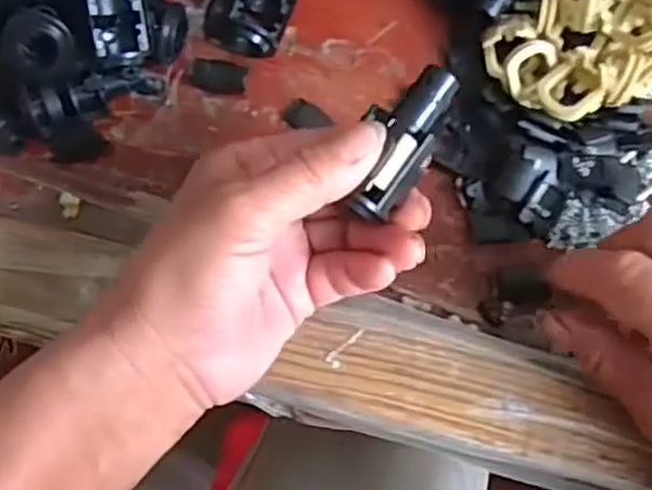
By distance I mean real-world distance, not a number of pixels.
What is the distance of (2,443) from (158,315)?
5.9cm

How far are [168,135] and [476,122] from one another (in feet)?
0.434

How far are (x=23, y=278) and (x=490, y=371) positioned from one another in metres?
0.186

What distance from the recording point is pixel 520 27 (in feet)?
0.976

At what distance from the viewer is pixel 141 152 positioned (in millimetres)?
303

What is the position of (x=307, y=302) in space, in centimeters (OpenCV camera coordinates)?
(-0.7, 2.0, 25.6)

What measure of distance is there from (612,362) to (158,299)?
15.5 cm

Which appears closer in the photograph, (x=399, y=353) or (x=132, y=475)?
(x=132, y=475)

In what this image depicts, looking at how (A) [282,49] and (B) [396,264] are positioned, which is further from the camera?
(A) [282,49]

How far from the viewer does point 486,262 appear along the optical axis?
11.82 inches

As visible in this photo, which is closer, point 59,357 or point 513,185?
point 59,357

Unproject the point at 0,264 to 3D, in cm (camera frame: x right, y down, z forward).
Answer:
(-13.0, 0.8, 27.8)

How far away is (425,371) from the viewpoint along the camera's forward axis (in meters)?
0.281

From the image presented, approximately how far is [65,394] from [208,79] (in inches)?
6.16

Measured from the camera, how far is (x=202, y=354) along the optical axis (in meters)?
0.217

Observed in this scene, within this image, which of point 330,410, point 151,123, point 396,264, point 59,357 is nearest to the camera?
point 59,357

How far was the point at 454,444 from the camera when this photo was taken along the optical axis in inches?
10.92

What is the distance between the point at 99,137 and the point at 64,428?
0.463 feet

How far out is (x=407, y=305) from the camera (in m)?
0.295

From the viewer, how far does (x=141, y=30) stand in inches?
11.23

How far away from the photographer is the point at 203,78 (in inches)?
12.11

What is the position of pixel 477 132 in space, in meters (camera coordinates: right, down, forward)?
(0.064, -0.048, 0.308)

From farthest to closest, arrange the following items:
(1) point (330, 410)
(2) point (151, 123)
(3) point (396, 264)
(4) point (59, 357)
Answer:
(2) point (151, 123), (1) point (330, 410), (3) point (396, 264), (4) point (59, 357)
